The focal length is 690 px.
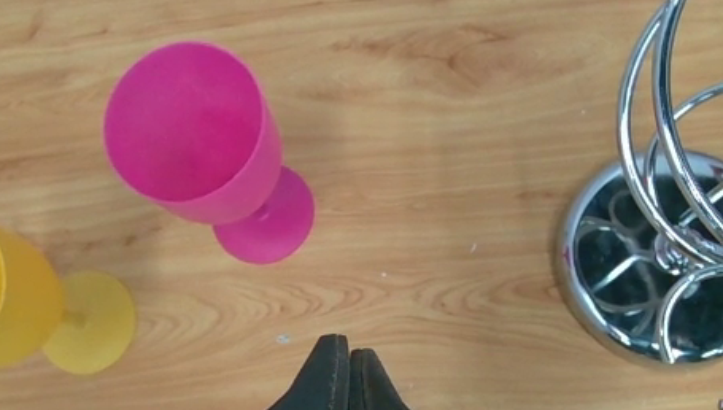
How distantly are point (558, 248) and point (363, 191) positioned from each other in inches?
5.53

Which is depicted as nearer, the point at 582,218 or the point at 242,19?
the point at 582,218

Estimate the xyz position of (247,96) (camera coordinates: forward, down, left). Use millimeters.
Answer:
(379, -58, 62)

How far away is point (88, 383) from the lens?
470mm

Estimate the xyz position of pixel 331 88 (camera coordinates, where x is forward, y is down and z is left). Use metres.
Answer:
(0.519, -0.085, 0.023)

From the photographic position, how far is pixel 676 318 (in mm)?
429

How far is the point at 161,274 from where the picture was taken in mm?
488

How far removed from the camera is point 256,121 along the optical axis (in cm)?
40.5

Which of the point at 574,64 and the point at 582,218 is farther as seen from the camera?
the point at 574,64

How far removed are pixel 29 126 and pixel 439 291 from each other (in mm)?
339

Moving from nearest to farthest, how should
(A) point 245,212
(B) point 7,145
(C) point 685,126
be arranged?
(A) point 245,212 → (C) point 685,126 → (B) point 7,145

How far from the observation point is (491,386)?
0.446 metres

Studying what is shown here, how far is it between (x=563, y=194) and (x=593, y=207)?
0.093 ft

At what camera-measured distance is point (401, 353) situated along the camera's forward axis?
457mm

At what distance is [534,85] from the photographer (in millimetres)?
505

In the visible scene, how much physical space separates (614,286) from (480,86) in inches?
6.76

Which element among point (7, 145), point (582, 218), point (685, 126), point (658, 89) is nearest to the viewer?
point (658, 89)

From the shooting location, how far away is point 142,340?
0.475 m

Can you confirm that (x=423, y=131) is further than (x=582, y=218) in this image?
Yes

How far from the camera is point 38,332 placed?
1.193 ft

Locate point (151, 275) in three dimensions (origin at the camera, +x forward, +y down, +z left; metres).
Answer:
(0.489, 0.051, 0.151)

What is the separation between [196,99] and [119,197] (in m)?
0.157

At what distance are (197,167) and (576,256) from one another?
0.247 metres
